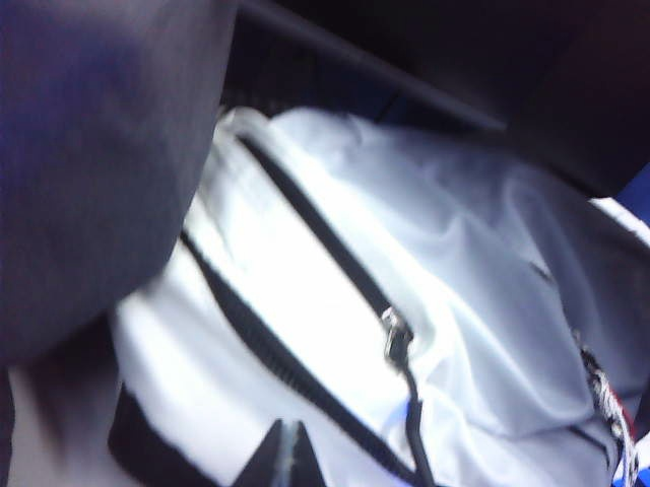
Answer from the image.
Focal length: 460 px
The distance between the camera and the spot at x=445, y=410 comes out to 9 inches.
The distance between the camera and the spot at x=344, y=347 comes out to 8 inches.
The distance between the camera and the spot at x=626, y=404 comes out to 13 inches.
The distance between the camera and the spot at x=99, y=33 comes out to 5 inches.
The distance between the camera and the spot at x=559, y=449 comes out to 11 inches.
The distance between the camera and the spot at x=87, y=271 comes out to 6 inches.
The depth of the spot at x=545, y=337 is 12 inches.
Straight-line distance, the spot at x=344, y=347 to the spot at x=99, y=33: 6 inches.
